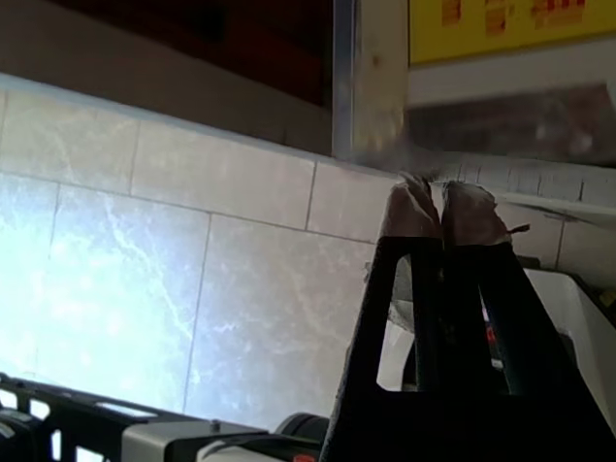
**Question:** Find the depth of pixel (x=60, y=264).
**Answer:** Around 7.1 ft.

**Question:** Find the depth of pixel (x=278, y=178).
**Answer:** Around 5.5 ft.

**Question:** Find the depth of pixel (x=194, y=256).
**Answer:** Around 6.0 ft.

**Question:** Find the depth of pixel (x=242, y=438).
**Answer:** Around 2.0 ft.

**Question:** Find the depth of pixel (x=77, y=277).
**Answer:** Around 7.0 ft.

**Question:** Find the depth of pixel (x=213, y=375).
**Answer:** Around 5.9 ft.

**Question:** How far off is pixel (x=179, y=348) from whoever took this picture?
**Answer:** Around 6.1 ft.

